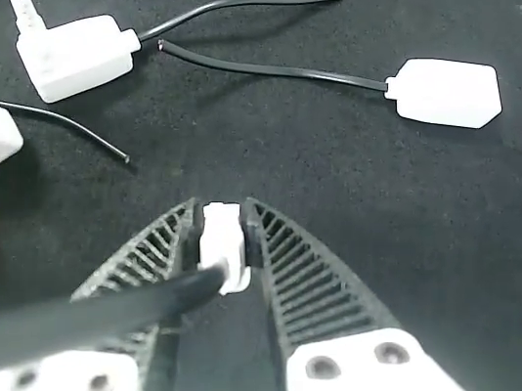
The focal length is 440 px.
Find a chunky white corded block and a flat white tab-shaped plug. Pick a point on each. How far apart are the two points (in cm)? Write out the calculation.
Chunky white corded block: at (73, 55), depth ≈ 21.6 cm
Flat white tab-shaped plug: at (444, 93), depth ≈ 22.2 cm
Difference across the image ≈ 18.3 cm
Depth difference = 22.2 − 21.6 = 0.6 cm
Straight-line distance = √(difference across the image² + depth difference²) = √(18.3² + 0.6²) = 18.3 cm
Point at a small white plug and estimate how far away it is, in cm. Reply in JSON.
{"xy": [220, 245], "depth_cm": 12.0}
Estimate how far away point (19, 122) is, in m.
0.22
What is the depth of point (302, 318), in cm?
8.9
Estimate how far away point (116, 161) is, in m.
0.22
